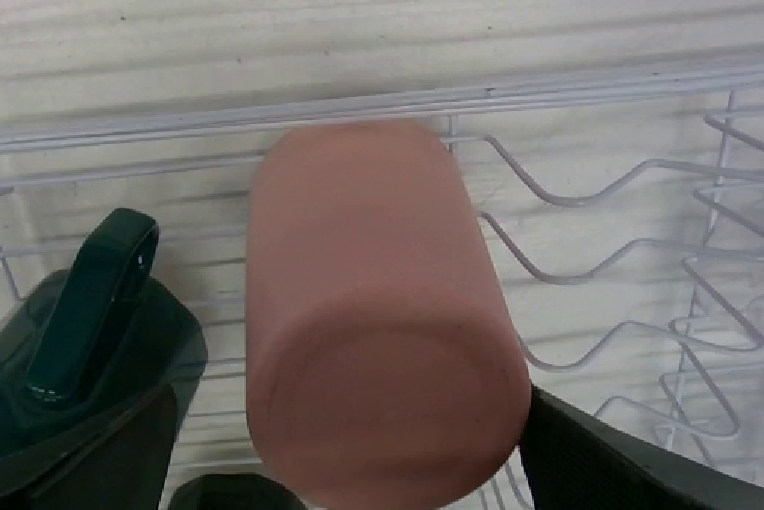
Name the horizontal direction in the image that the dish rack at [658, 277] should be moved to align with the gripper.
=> left
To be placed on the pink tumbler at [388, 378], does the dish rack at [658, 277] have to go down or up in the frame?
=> down
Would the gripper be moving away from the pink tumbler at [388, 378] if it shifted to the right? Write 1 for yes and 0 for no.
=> 0
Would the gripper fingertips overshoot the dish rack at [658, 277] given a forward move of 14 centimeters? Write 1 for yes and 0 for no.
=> 1
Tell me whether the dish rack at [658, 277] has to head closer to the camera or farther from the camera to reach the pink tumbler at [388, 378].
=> closer
